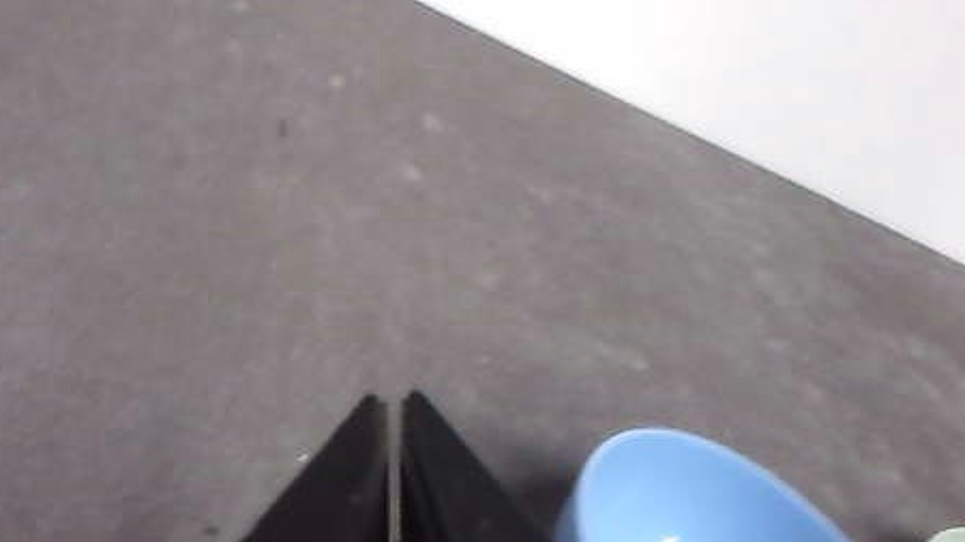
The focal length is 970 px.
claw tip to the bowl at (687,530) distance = 10.6 inches.
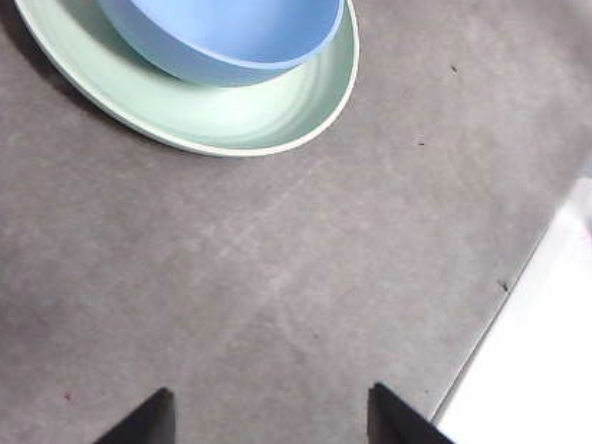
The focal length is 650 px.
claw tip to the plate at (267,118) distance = 10.4 inches.
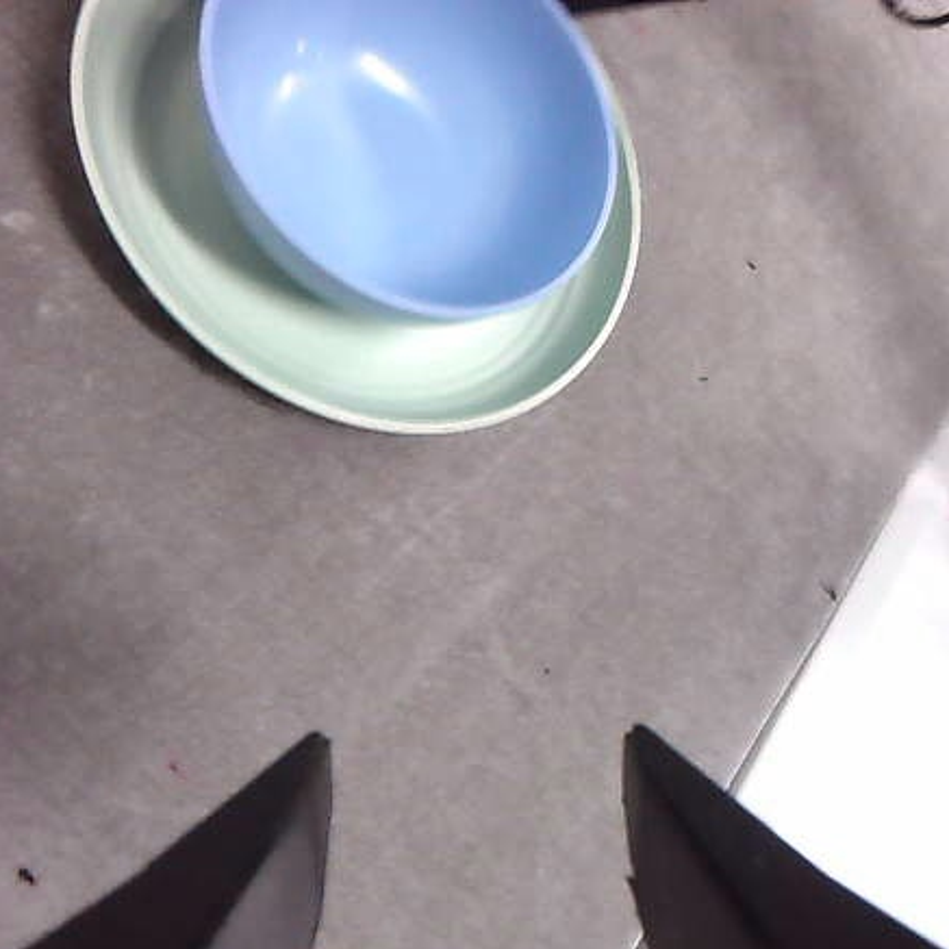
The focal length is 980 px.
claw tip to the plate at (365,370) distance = 9.3 inches.
